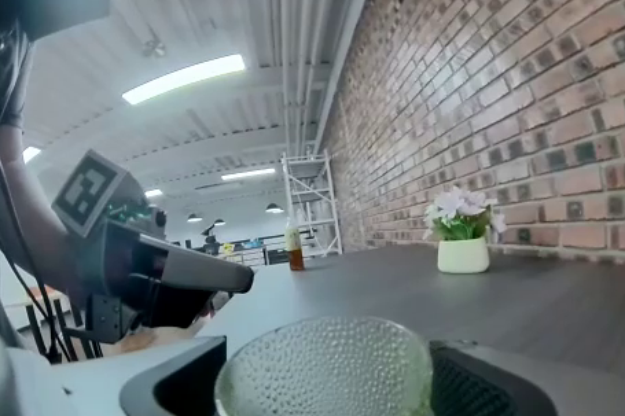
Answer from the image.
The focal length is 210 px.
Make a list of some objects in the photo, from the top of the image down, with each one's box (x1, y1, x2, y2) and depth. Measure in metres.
- white metal scaffold: [282, 150, 342, 257], 3.114 m
- white potted flower plant: [424, 187, 505, 273], 0.419 m
- amber liquid bottle: [284, 218, 305, 270], 0.818 m

